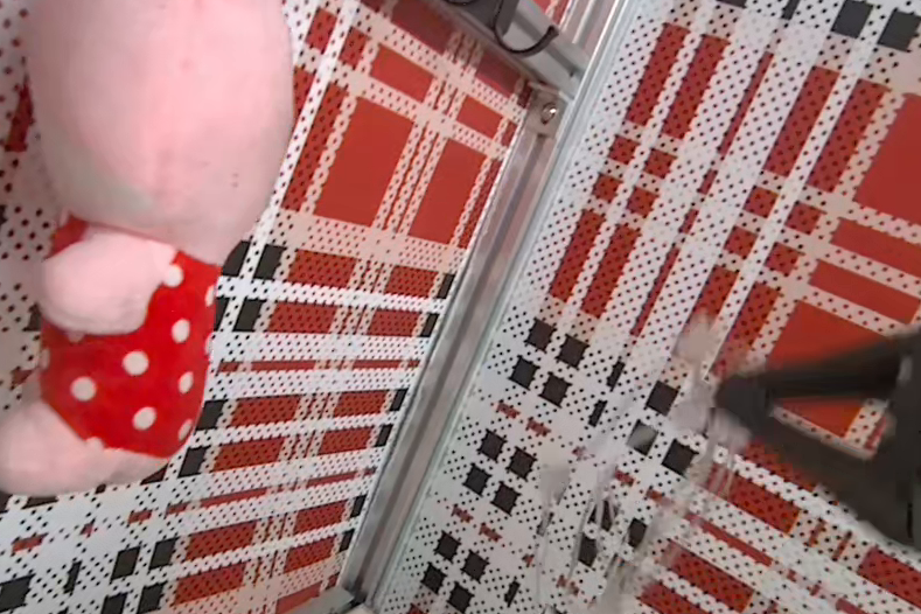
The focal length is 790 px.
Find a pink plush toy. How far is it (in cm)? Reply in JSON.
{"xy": [160, 30], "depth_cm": 22.8}
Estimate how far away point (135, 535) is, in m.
0.512
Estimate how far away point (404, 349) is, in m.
0.662
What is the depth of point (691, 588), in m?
0.625
